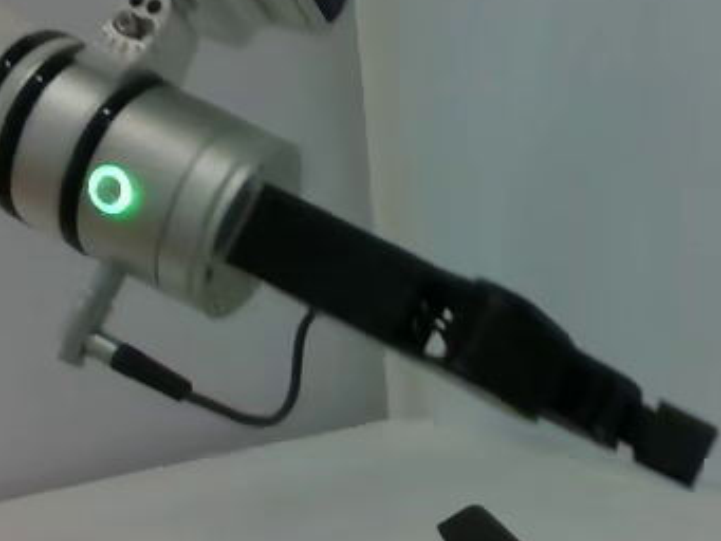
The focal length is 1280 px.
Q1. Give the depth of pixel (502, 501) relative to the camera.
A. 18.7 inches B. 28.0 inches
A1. B

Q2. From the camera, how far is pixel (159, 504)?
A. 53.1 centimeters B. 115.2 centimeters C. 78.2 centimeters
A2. C

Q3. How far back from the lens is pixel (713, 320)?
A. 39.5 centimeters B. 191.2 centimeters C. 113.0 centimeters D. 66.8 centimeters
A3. D

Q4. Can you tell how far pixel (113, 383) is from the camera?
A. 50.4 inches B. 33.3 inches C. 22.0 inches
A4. B

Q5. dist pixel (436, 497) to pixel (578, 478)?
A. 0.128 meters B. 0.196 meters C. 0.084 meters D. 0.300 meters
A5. C

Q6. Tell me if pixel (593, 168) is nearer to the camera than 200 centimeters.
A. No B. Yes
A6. B

